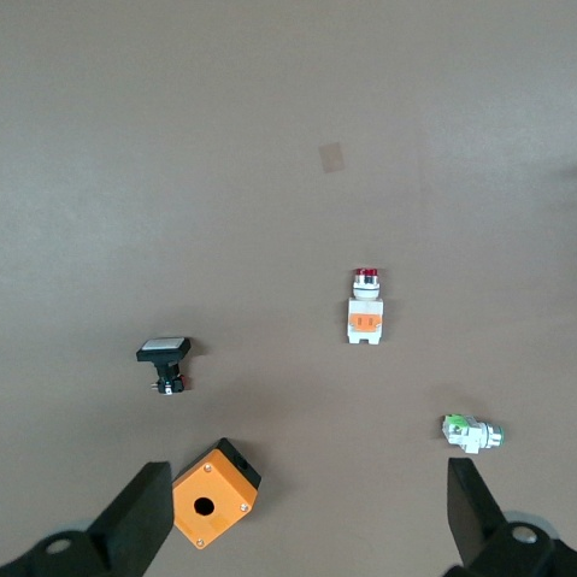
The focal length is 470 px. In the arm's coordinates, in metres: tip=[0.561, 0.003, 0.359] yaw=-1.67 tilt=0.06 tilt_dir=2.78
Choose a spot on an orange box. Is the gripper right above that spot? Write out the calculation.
Orange box: pixel (216, 490)
Where the gripper would land: (338, 303)
Offset right in the image ≈ -0.133 m
Offset up in the image ≈ -0.190 m
Image right, in the arm's axes = (cos(yaw), sin(yaw)) = (cos(-1.67), sin(-1.67)) = (-0.099, -0.995)
Image up, in the arm's axes = (-sin(yaw), cos(yaw)) = (0.995, -0.099)
Move = offset right · image right + offset up · image up = -0.133 · (-0.099, -0.995) + (-0.190) · (0.995, -0.099) = (-0.176, 0.151) m
Goal = tip + move = (0.561, 0.003) + (-0.176, 0.151) = (0.385, 0.154) m
Length of the move = √((-0.176)² + 0.151²) = 0.232 m
Lined up (within 0.02 m)? 0.232 ≥ 0.02, so no
